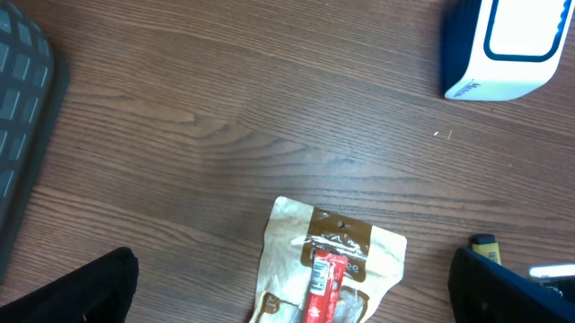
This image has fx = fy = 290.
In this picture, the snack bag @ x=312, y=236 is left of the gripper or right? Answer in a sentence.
In this image, the snack bag @ x=312, y=236 sits on the gripper's right.
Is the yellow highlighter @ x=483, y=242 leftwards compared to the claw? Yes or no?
No.
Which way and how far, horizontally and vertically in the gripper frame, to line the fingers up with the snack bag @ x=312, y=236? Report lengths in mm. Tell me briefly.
Move the gripper 25 millimeters right and 137 millimeters down.
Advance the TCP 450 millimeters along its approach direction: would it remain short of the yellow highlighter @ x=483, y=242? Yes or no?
No.
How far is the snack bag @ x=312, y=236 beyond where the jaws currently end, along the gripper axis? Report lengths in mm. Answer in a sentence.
The axial distance from the jaws to the snack bag @ x=312, y=236 is 175 millimeters.
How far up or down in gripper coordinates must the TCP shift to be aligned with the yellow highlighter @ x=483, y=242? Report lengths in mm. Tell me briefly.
The gripper should go 153 millimeters down.
